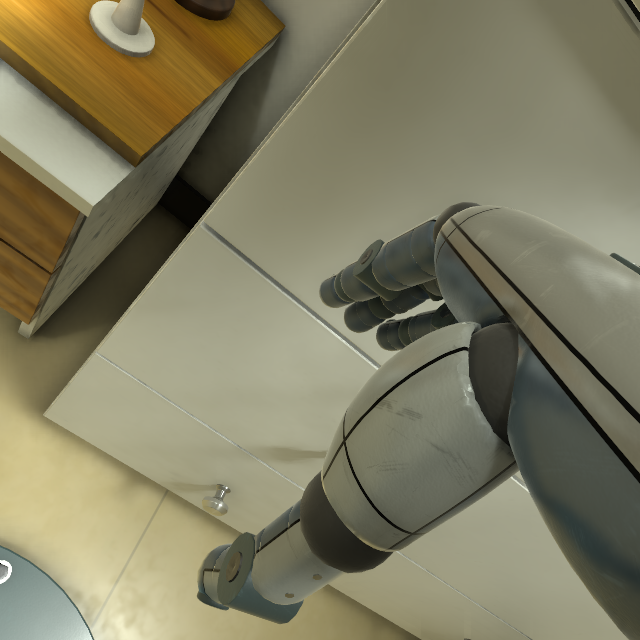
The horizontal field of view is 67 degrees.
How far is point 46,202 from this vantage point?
450 mm

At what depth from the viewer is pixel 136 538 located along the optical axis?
71.5cm

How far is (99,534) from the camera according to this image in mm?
689

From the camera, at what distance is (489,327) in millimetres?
86

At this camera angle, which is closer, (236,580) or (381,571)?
(236,580)

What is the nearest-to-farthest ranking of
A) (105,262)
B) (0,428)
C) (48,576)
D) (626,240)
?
(626,240)
(48,576)
(0,428)
(105,262)

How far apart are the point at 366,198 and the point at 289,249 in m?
0.06

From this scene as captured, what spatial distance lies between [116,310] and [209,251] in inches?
23.48

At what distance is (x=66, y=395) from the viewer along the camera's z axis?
55.8cm

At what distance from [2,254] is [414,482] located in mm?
597

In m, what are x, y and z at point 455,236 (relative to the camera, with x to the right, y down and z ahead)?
(0.031, -0.019, 0.111)

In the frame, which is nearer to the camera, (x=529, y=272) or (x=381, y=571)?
(x=529, y=272)

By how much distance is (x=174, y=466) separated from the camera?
0.61 metres

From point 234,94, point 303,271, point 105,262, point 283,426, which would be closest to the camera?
point 303,271

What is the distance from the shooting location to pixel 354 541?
0.313 feet

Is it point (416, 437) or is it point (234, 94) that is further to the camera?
point (234, 94)

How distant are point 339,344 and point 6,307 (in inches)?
20.57

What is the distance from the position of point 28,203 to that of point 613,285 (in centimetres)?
51.3

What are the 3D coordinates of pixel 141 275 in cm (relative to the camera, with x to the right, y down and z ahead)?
(-32.4, -8.1, 88.0)

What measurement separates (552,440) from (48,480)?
765mm

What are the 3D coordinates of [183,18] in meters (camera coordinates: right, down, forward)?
(-0.150, -0.331, 0.532)

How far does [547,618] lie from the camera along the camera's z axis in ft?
1.89

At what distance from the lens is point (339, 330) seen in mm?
315
